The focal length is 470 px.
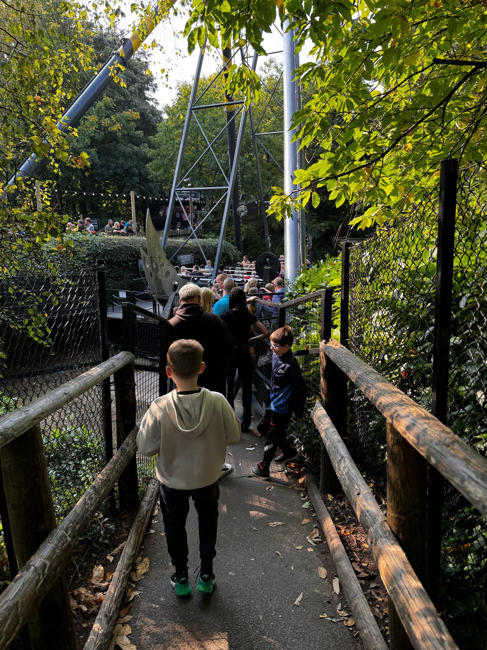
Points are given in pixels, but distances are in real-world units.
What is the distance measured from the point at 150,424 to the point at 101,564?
49.4 inches

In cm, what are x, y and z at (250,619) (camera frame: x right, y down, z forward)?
(4, 164, 263)

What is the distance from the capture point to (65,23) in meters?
22.1

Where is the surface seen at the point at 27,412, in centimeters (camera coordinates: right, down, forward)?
(-85, 35, 187)

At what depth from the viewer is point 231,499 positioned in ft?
13.5

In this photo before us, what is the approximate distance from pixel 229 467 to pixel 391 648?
2.82 m

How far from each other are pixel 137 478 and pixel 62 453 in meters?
1.02

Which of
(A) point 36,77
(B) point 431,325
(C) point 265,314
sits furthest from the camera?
(C) point 265,314

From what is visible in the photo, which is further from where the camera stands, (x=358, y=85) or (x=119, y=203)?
(x=119, y=203)

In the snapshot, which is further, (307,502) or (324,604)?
(307,502)

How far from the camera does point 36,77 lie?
4055mm

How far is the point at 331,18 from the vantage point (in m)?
2.95

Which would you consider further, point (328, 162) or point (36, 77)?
point (36, 77)

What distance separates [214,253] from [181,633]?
995 inches

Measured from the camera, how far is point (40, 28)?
6031mm

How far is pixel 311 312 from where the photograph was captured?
5312mm

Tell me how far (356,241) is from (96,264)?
242cm

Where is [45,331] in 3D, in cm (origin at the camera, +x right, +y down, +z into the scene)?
(-279, 9, 665)

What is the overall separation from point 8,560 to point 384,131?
3457 millimetres

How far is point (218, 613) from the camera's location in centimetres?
268

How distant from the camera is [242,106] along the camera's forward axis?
1403 centimetres

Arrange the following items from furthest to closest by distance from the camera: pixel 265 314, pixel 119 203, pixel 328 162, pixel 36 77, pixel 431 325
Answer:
1. pixel 119 203
2. pixel 265 314
3. pixel 36 77
4. pixel 328 162
5. pixel 431 325

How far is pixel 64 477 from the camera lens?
12.7ft
